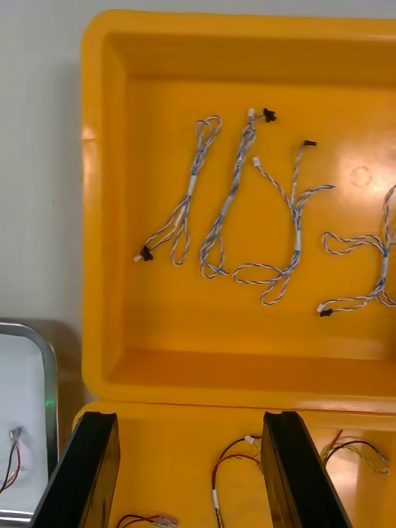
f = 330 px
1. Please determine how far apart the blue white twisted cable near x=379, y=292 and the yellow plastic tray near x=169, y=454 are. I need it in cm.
27.8 cm
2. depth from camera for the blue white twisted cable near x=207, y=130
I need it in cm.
30.6 cm
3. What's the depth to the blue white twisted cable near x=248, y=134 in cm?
30.5 cm
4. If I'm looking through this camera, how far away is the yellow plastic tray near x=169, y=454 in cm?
35.2 cm
